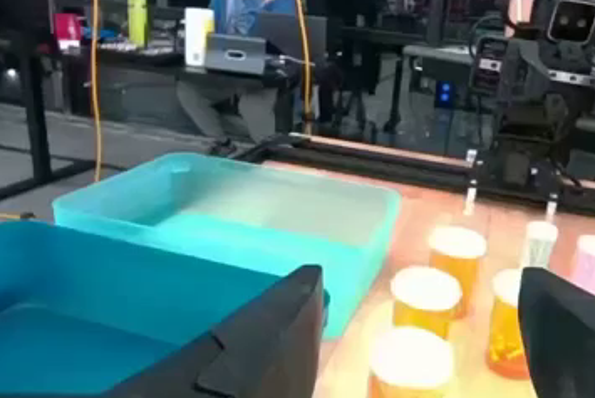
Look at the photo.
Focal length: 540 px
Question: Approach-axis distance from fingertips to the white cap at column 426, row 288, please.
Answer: I'd say 24.7 cm.

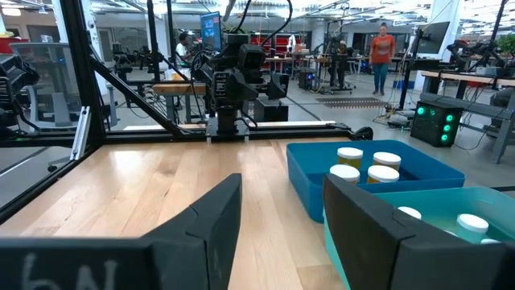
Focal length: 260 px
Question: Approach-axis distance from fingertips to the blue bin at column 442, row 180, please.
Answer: I'd say 24.2 cm.

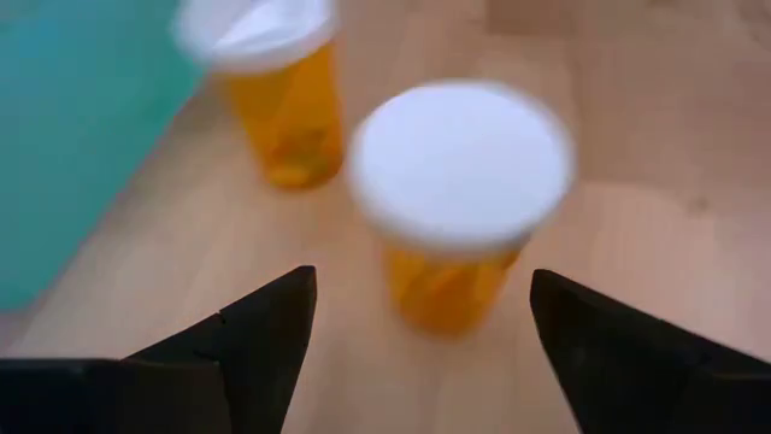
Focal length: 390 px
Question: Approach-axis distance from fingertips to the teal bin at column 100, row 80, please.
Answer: I'd say 5.7 cm.

